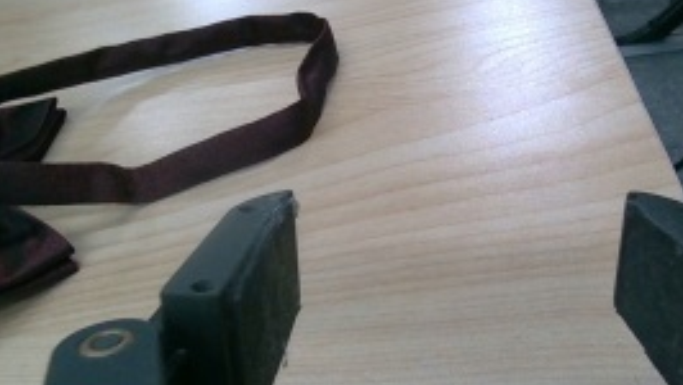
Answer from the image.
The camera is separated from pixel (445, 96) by 8 in.
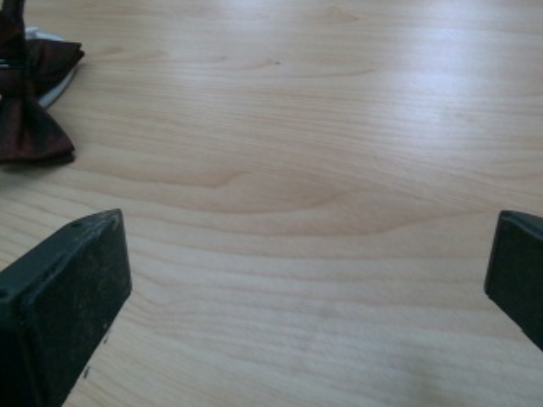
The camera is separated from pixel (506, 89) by 8 in.
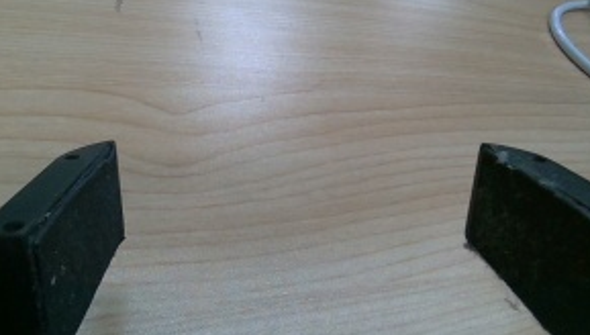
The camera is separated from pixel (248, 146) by 6 in.
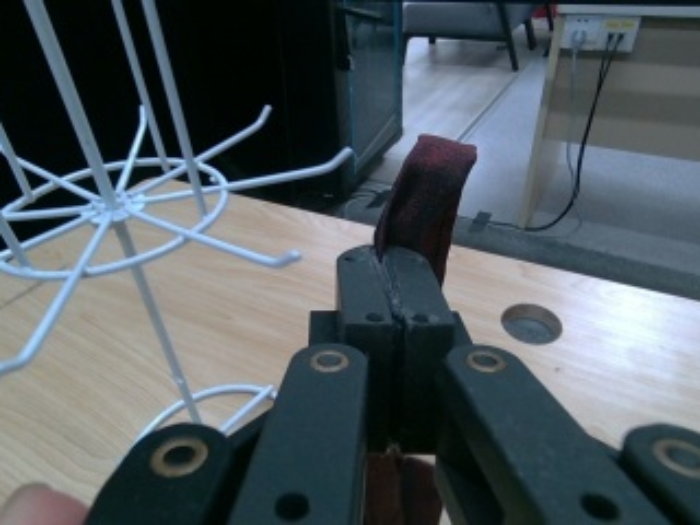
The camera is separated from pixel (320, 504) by 2 in.
